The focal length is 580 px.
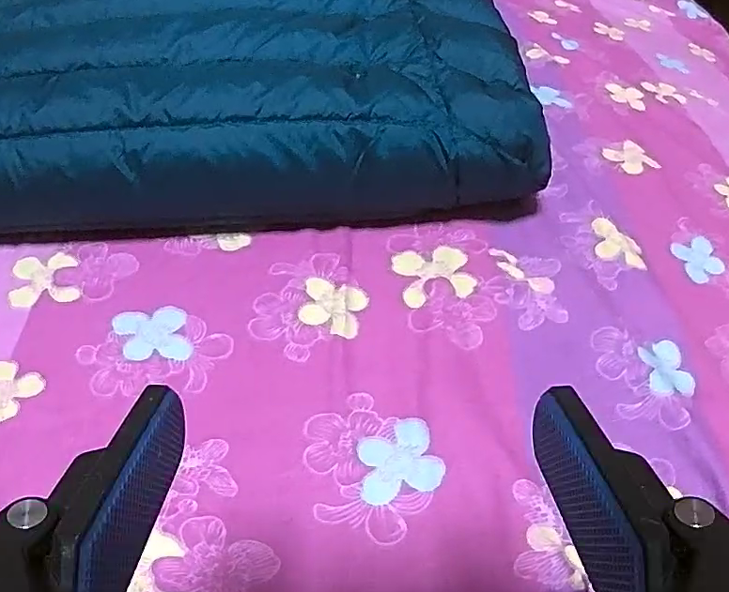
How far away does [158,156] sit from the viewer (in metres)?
0.273

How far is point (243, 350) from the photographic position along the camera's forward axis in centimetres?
26.6

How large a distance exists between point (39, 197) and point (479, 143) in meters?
0.238

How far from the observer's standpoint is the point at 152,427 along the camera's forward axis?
3.75 inches

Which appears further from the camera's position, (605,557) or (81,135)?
(81,135)

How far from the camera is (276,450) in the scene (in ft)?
0.768

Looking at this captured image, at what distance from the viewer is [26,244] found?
0.981 ft

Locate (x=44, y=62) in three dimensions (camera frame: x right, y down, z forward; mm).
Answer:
(-195, -139, 292)

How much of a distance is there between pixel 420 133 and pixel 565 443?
222mm

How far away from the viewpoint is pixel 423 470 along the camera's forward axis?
0.232 m

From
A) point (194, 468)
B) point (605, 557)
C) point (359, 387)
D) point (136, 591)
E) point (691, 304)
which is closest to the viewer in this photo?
point (605, 557)

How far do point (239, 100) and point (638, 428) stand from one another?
10.05 inches

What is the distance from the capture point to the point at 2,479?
0.684ft

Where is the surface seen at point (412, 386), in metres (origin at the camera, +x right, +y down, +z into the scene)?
(0.022, 0.041, 0.259)

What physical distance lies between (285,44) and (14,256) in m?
0.203

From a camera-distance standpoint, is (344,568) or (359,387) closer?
(344,568)

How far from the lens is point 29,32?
12.38 inches

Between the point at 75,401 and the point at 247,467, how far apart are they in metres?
0.087

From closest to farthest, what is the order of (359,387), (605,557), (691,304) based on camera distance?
(605,557)
(359,387)
(691,304)

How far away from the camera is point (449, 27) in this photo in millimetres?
331

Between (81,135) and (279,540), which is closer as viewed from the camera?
(279,540)

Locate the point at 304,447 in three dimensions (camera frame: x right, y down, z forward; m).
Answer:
(-0.025, 0.064, 0.237)

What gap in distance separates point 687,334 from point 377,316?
172mm
